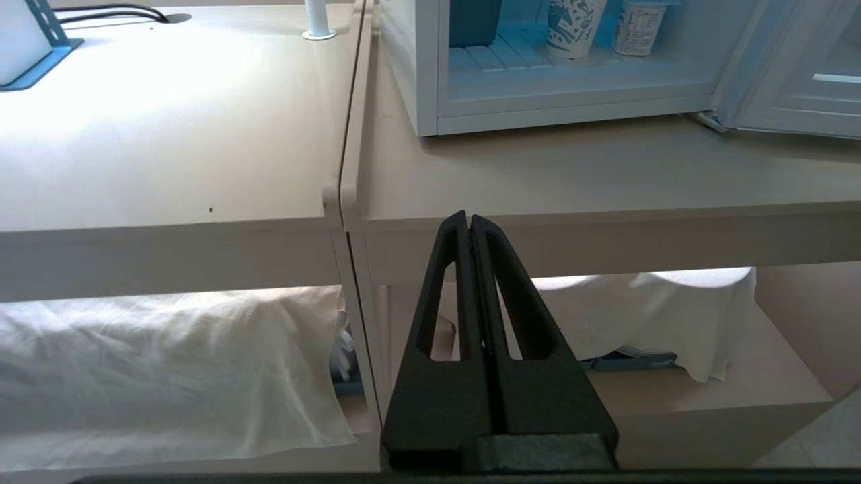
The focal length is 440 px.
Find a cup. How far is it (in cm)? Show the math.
Position in the image: (581, 22)
Edges: (548, 26), (596, 30)
Span in pixels = √((596 − 548)² + (30 − 26)²) = 48 px
Actual span ≈ 5.4 cm
Depth = focal length × actual span / span in pixels = 440 × 5.4 / 48 = 49.5 cm
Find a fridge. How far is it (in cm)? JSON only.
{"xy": [751, 62], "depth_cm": 44.7}
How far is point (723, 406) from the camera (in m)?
0.783
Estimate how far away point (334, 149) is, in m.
0.430
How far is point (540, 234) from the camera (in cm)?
42.3
